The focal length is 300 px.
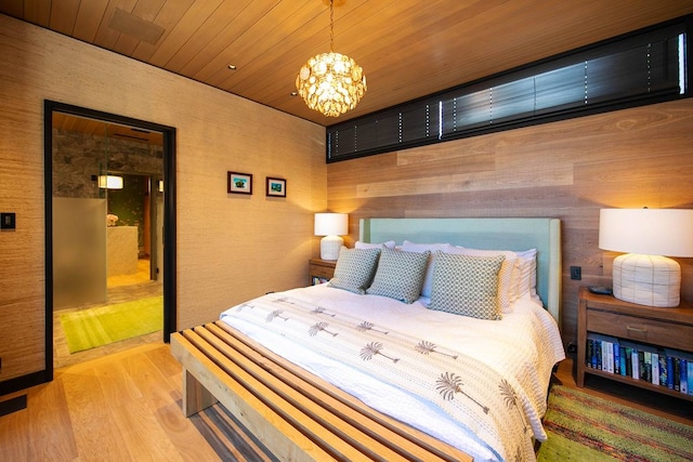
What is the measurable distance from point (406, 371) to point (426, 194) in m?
2.40

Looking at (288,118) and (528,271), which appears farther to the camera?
(288,118)

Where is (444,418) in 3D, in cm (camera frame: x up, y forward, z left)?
(-68, 108, -35)

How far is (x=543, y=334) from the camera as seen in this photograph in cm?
204

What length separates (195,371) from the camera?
1698mm

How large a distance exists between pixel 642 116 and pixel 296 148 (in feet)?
11.0

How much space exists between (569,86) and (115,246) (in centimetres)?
760

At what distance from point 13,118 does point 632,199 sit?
4.54m

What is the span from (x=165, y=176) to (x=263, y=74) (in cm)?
138

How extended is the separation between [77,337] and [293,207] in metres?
2.65

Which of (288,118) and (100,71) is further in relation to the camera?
(288,118)

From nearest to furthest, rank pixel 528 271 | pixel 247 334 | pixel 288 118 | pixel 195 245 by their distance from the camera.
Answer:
1. pixel 247 334
2. pixel 528 271
3. pixel 195 245
4. pixel 288 118

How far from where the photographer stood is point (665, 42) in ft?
6.79

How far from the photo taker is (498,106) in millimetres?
2773

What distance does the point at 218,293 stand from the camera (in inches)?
126

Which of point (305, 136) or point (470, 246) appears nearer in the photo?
point (470, 246)

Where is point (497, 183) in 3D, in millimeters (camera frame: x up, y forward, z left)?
(456, 2848, -1445)

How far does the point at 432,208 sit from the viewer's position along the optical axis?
3.28 metres

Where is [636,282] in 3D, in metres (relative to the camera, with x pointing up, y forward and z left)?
(-0.35, 2.01, -1.96)

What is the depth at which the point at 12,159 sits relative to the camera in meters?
2.10

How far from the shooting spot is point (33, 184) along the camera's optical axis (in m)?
2.18

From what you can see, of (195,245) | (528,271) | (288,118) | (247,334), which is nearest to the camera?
(247,334)

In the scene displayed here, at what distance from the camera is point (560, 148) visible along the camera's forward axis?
2512 mm
